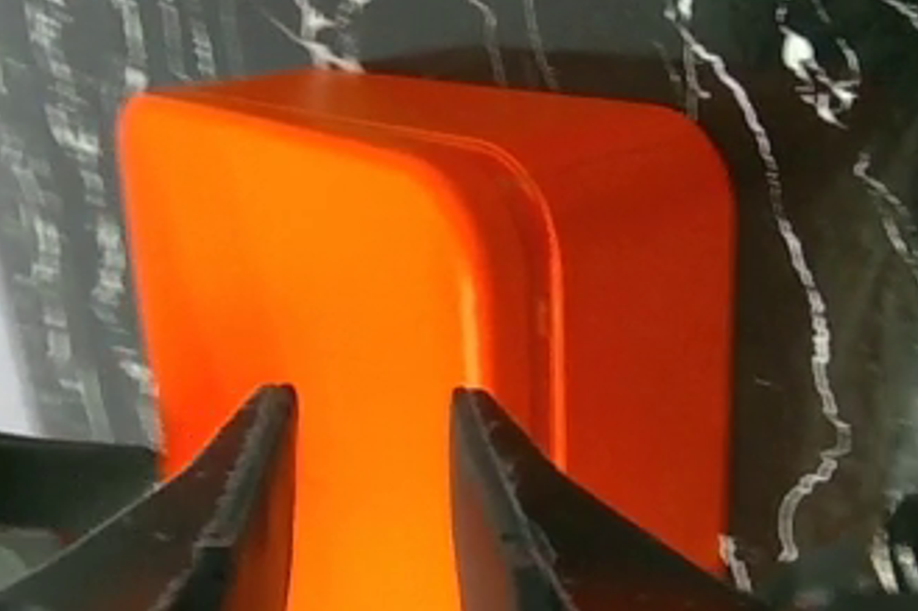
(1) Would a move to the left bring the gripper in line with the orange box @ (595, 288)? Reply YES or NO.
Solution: NO.
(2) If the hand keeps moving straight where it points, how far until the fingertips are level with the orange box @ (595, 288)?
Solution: I'd say 5.2 centimetres.
